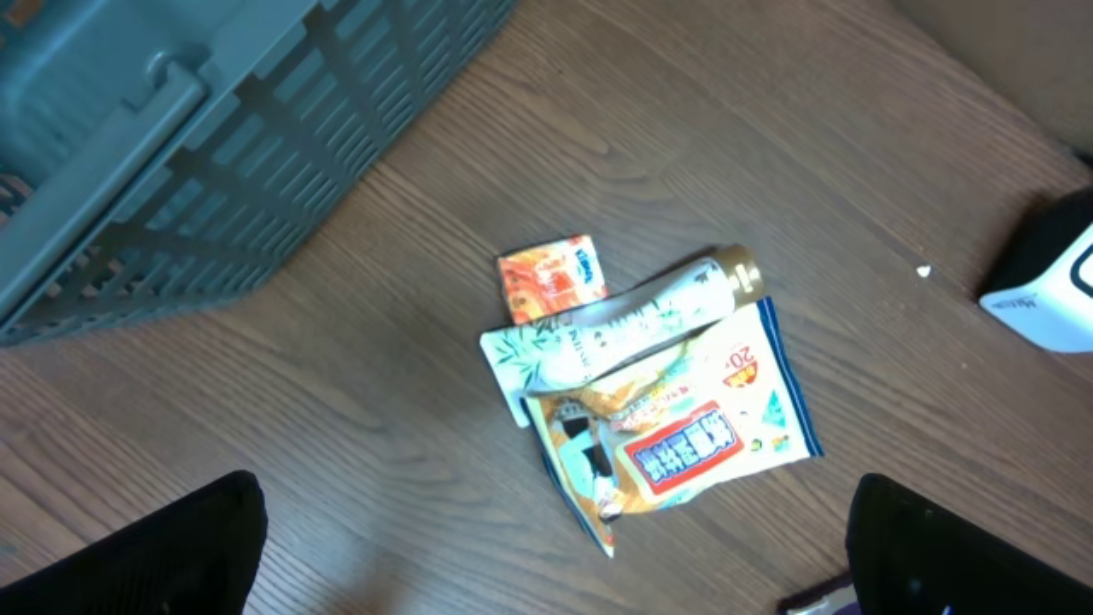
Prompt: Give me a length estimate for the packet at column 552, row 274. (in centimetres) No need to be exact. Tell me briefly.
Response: Maybe 7 cm.

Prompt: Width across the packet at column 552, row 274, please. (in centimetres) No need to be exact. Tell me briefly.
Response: Around 5 cm across.

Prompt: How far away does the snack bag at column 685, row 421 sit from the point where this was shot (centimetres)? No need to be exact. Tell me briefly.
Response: Roughly 42 cm.

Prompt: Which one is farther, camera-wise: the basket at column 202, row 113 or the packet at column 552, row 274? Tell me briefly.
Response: The packet, by depth.

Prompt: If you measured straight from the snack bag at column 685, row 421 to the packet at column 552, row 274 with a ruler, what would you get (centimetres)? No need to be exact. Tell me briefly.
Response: About 15 cm, straight-line.

